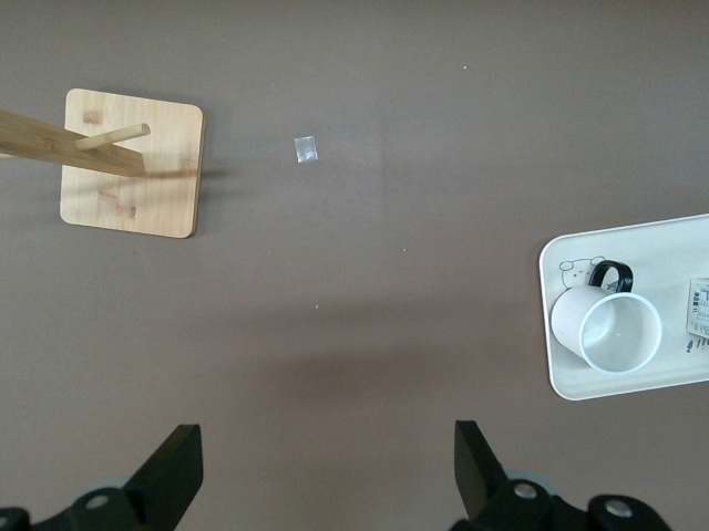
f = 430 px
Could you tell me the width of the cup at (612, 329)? 9.4 cm
